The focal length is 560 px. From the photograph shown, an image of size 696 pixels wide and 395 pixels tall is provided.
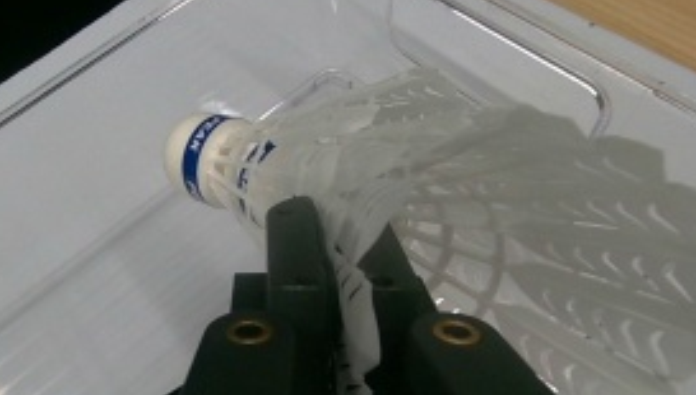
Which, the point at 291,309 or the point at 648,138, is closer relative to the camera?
the point at 291,309

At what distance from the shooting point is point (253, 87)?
0.266 metres

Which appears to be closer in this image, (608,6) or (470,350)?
(470,350)

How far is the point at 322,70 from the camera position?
269 mm

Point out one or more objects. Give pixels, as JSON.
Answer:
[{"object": "shuttlecock", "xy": [449, 182]}]

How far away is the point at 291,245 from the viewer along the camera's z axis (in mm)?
93

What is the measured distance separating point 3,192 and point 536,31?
259 millimetres

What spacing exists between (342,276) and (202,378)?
0.034m

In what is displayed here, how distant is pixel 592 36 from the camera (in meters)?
0.271

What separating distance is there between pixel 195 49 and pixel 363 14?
8.7 centimetres

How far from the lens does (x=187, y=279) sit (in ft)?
0.697

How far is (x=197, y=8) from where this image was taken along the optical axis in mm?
299

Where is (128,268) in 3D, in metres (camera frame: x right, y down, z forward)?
(-0.089, 0.029, 0.216)

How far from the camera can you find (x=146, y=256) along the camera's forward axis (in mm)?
219

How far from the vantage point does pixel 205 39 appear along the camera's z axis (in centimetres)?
28.6

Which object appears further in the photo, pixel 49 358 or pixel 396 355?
pixel 49 358

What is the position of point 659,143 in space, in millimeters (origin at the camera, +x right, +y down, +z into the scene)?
(122, -21, 237)

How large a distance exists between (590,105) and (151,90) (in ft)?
0.655
